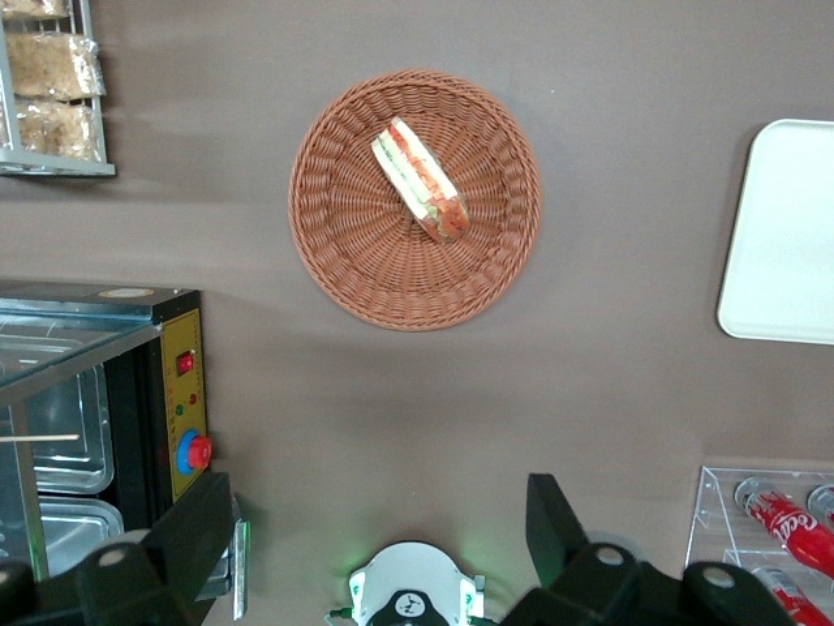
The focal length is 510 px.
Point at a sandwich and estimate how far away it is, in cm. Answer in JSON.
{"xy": [420, 179], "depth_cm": 52.7}
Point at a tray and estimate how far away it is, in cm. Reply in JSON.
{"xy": [787, 235], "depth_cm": 62.4}
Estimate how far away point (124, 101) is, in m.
0.63
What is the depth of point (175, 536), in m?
0.12
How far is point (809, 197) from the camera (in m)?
0.61
